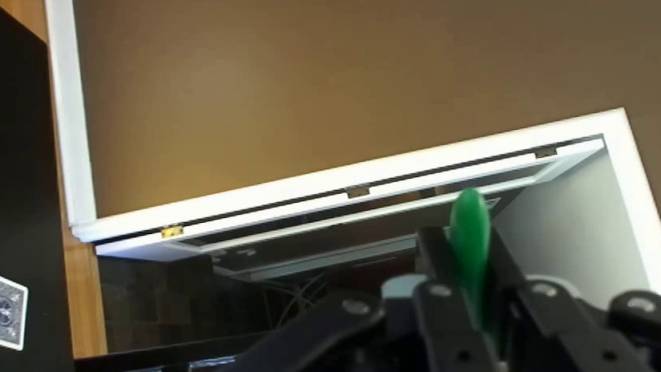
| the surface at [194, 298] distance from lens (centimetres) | 378.0 |
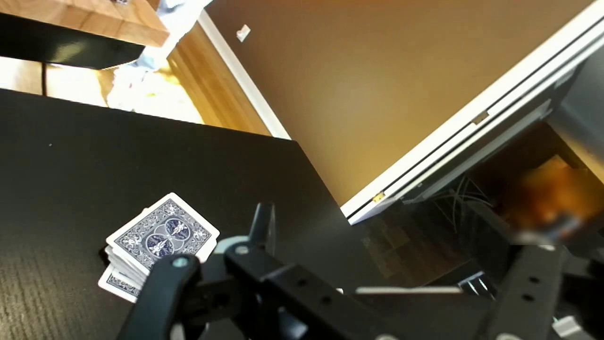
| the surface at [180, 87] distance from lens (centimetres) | 213.2 |
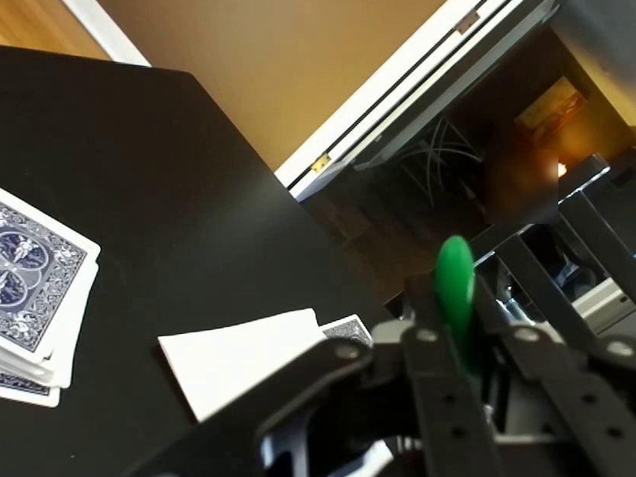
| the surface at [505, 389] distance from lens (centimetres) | 12.3 |
